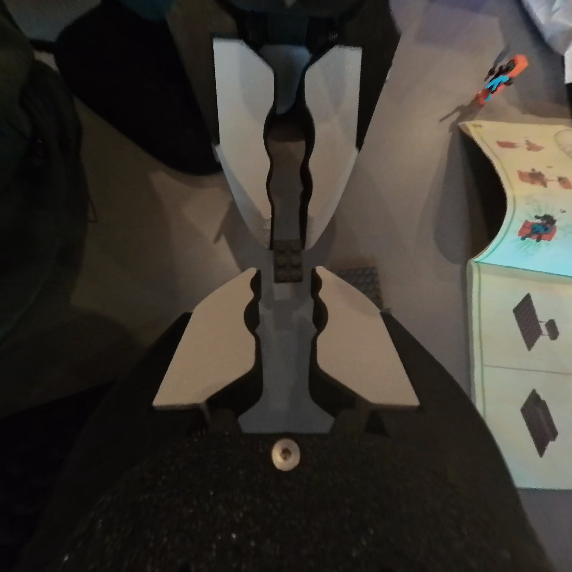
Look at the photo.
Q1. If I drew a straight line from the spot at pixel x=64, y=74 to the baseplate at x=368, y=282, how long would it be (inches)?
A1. Around 12.8 inches.

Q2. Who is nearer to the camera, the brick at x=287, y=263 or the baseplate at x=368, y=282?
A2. The brick.

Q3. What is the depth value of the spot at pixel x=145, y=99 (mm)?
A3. Around 210 millimeters.

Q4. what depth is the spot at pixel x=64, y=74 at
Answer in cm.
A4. Around 20.9 centimeters.

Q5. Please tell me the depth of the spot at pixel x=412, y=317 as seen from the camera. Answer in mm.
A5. Around 226 millimeters.

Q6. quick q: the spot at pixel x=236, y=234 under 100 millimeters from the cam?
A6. No.

